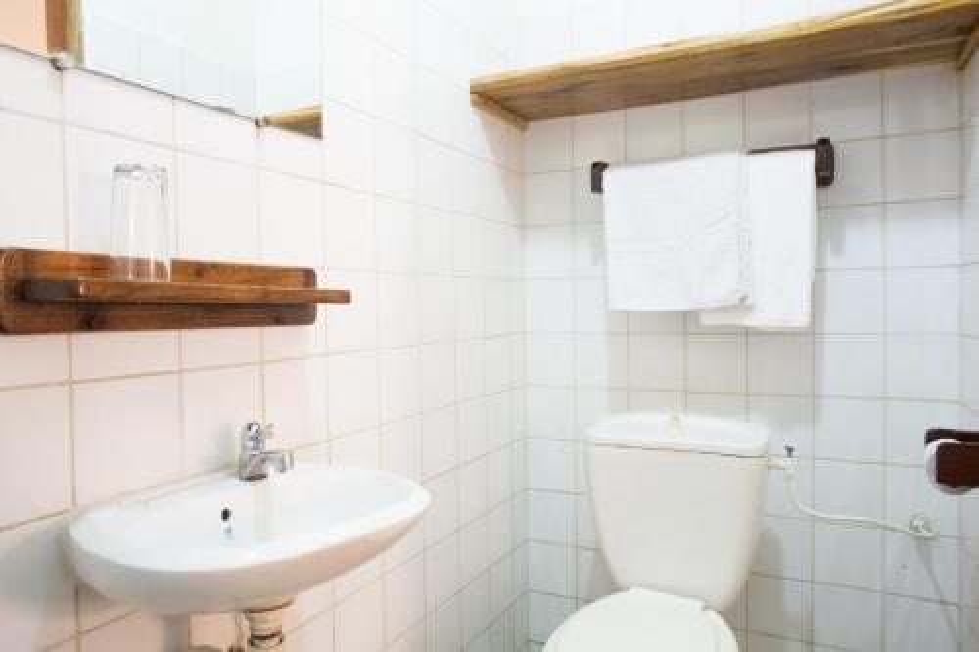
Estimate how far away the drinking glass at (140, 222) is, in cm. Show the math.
Endpoints: (140, 163), (140, 280)
Actual size ~ 15.3 cm
Size in the image = 280 - 163 = 117 px
Focal length ~ 640 px
Depth = focal length * actual size / size in the image = 640 * 15.3 / 117 = 83.7 cm
